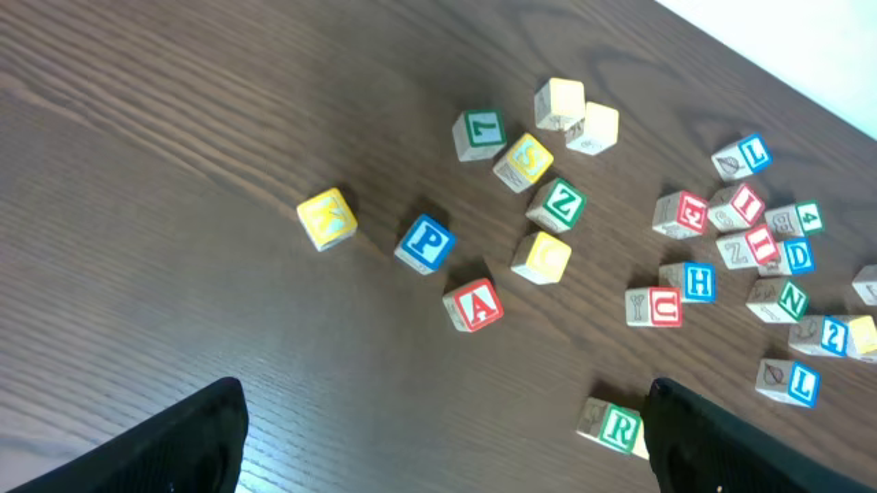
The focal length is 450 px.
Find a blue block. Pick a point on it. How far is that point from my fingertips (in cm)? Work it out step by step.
Where the fingertips would meet: at (437, 404), depth: about 9.5 cm
Blue block: at (428, 241), depth: about 31.2 cm
Forward = object depth - fingertip depth = 31.2 - 9.5 = 21.7 cm
Right of the fingertips: about -0.8 cm
Down from the fingertips: about -3.8 cm
Total distance = sqrt(forward^2 + right^2 + down^2) = sqrt(21.7^2 + (-0.8)^2 + (-3.8)^2) = 22.0 cm
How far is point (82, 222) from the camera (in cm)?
28.6
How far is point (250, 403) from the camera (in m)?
0.295
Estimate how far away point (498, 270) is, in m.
0.354
